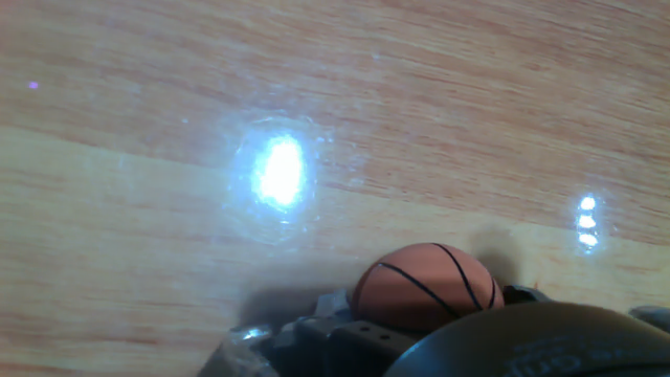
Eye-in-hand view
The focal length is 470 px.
range to pixel column 418, row 97:
9.5 inches
pixel column 382, row 175 distance from viewpoint:
9.3 inches
measured depth of pixel column 572, row 227:
9.8 inches
pixel column 30, row 140 camera depth:
8.4 inches
